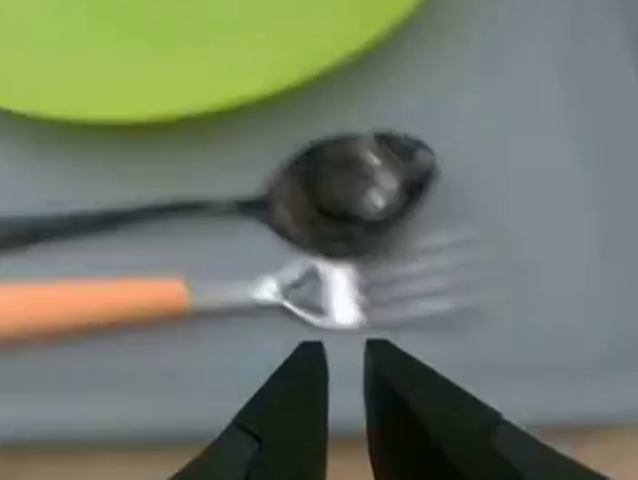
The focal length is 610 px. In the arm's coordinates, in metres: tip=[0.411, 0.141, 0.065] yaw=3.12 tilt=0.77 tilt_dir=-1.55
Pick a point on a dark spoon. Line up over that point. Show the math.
Dark spoon: at (350, 186)
Spot straight below the gripper: (349, 420)
Offset right in the image ~ 0.003 m
Offset up in the image ~ 0.073 m
Image right, in the arm's axes = (cos(yaw), sin(yaw)) = (cos(3.12), sin(3.12)) = (-1.000, 0.022)
Image up, in the arm's axes = (-sin(yaw), cos(yaw)) = (-0.022, -1.000)
Move = offset right * image right + offset up * image up = 0.003 * (-1.000, 0.022) + 0.073 * (-0.022, -1.000) = (-0.005, -0.073) m
Target = tip + move = (0.411, 0.141) + (-0.005, -0.073) = (0.406, 0.068) m
Distance to move = sqrt((-0.005)**2 + (-0.073)**2) = 0.073 m
Already lined up (within 0.02 m)? 0.073 >= 0.02, so no
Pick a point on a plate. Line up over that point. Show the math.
Plate: at (74, 23)
Spot straight below the gripper: (349, 420)
Offset right in the image ~ -0.096 m
Offset up in the image ~ 0.147 m
Image right, in the arm's axes = (cos(yaw), sin(yaw)) = (cos(3.12), sin(3.12)) = (-1.000, 0.022)
Image up, in the arm's axes = (-sin(yaw), cos(yaw)) = (-0.022, -1.000)
Move = offset right * image right + offset up * image up = -0.096 * (-1.000, 0.022) + 0.147 * (-0.022, -1.000) = (0.093, -0.149) m
Target = tip + move = (0.411, 0.141) + (0.093, -0.149) = (0.504, -0.008) m
Distance to move = sqrt(0.093**2 + (-0.149)**2) = 0.176 m
Already lined up (within 0.02 m)? 0.176 >= 0.02, so no
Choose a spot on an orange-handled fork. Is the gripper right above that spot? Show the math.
Orange-handled fork: at (346, 295)
Spot straight below the gripper: (349, 420)
Offset right in the image ~ 0.001 m
Offset up in the image ~ 0.041 m
Image right, in the arm's axes = (cos(yaw), sin(yaw)) = (cos(3.12), sin(3.12)) = (-1.000, 0.022)
Image up, in the arm's axes = (-sin(yaw), cos(yaw)) = (-0.022, -1.000)
Move = offset right * image right + offset up * image up = 0.001 * (-1.000, 0.022) + 0.041 * (-0.022, -1.000) = (-0.002, -0.041) m
Target = tip + move = (0.411, 0.141) + (-0.002, -0.041) = (0.409, 0.100) m
Distance to move = sqrt((-0.002)**2 + (-0.041)**2) = 0.041 m
Lined up (within 0.02 m)? 0.041 >= 0.02, so no
